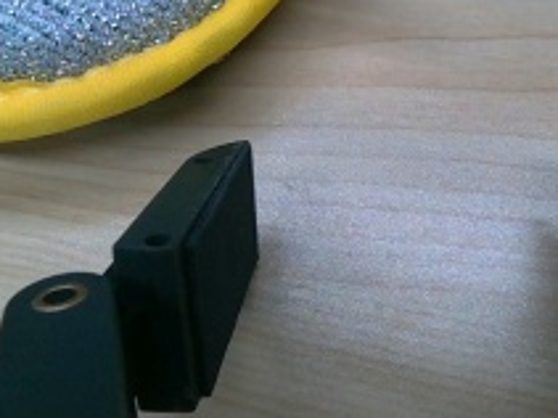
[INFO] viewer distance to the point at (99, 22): 12.3 cm
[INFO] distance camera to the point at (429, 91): 14.4 cm
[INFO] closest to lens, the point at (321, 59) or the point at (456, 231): the point at (456, 231)
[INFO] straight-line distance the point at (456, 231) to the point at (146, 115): 8.2 cm
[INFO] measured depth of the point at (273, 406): 11.9 cm
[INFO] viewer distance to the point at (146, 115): 15.1 cm
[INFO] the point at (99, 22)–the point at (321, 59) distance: 5.6 cm
